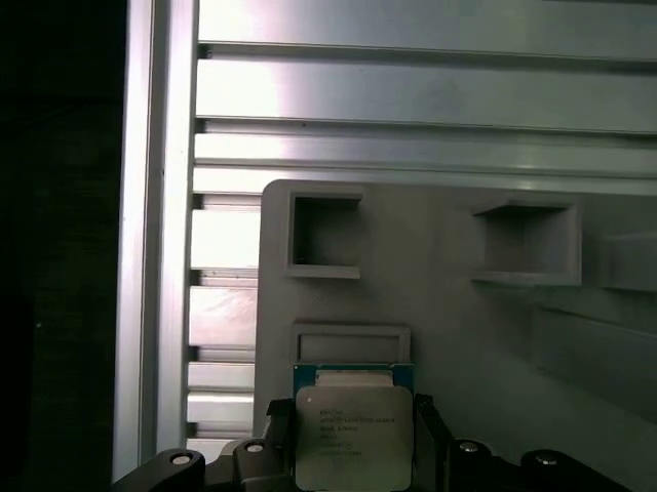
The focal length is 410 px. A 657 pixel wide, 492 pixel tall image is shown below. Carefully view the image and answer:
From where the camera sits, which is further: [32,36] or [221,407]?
[32,36]

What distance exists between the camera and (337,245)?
0.208 meters

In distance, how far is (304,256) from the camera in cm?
20.3

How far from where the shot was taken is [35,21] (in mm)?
1019

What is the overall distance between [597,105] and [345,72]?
0.451ft

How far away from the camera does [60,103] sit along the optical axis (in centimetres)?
101.8

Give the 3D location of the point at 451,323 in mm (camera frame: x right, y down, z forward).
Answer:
(64, 38, 208)

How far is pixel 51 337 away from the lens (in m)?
1.012

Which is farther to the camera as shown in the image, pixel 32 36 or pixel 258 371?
pixel 32 36

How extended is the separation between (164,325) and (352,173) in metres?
0.127

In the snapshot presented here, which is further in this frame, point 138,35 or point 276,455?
point 138,35

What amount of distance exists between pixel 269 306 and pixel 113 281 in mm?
957

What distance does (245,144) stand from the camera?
215 mm

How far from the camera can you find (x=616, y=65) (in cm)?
21.9

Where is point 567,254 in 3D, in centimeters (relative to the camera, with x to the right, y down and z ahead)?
(10.2, 0.2, 17.2)

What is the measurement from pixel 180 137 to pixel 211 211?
0.139 ft

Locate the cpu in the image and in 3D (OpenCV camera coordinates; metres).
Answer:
(354, 432), at (0.010, 0.064, 0.143)

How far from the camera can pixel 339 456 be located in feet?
0.466
